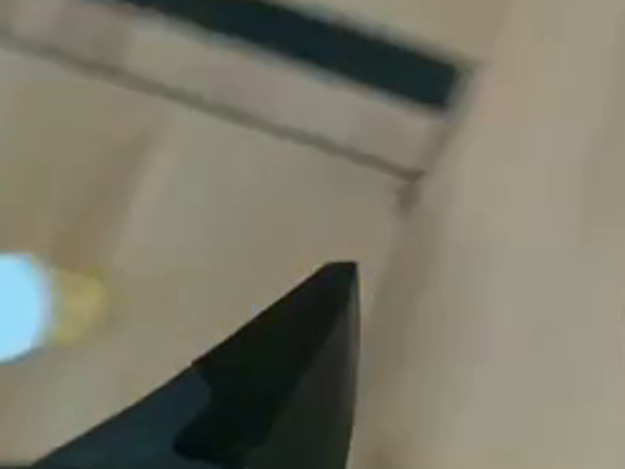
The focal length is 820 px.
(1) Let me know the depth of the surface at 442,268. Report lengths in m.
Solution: 0.308 m
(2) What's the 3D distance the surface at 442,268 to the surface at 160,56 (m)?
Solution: 0.137 m
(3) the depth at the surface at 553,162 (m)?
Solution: 0.309 m
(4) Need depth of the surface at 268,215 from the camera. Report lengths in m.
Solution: 0.269 m
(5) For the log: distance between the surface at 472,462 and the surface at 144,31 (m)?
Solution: 0.206 m
